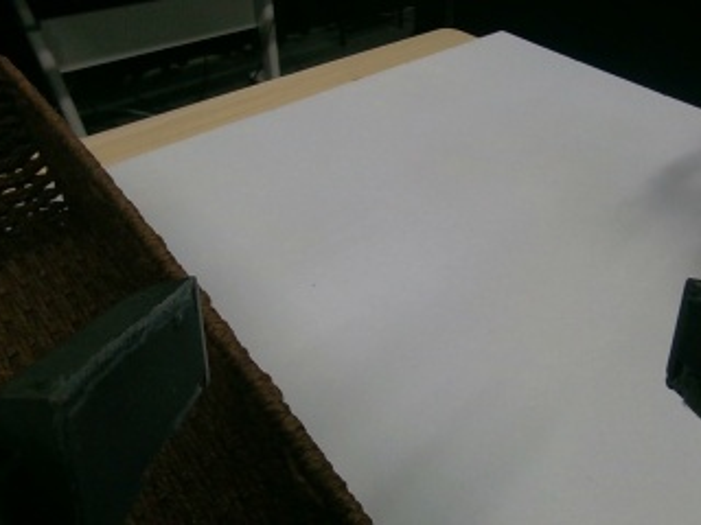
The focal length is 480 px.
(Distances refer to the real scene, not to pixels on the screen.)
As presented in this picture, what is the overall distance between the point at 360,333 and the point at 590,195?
10.08 inches

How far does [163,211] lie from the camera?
0.391 m

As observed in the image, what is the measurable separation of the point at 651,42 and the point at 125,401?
4.461 feet

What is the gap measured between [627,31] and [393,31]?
1.588m

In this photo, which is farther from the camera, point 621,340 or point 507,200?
point 507,200

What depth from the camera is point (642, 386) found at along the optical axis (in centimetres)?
27.6

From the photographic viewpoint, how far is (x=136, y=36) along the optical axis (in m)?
1.602

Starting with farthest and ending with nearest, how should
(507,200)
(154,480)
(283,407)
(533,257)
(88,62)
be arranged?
1. (88,62)
2. (507,200)
3. (533,257)
4. (154,480)
5. (283,407)

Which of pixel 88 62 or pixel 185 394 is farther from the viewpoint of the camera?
pixel 88 62

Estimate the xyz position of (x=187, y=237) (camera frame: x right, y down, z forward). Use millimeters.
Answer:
(-121, -19, 369)

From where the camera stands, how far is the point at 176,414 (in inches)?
3.17

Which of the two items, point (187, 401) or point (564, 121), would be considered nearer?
point (187, 401)

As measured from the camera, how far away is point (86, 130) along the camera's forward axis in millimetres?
1738

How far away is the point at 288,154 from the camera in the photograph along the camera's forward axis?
0.450 meters

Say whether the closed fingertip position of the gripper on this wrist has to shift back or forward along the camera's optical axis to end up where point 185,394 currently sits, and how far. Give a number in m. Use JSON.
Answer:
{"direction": "back", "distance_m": 0.029}

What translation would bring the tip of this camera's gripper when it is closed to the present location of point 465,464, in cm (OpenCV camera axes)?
(4.1, 10.0, 13.4)

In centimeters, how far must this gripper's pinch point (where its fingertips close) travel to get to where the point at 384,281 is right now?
22.6

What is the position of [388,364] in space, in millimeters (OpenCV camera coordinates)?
(24, 62, 290)

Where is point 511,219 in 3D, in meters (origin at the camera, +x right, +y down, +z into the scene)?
(0.134, -0.035, 0.385)

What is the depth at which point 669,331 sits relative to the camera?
1.001ft

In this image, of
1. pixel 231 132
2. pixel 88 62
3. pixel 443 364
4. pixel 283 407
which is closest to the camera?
pixel 283 407

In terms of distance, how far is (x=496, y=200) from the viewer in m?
0.403

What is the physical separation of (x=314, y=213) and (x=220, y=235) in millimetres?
74

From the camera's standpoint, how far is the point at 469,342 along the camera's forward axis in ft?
0.986

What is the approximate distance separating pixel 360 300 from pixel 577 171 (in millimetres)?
261

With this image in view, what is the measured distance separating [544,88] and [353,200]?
321 millimetres

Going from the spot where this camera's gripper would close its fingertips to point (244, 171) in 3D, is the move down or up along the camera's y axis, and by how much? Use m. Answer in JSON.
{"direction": "up", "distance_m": 0.087}
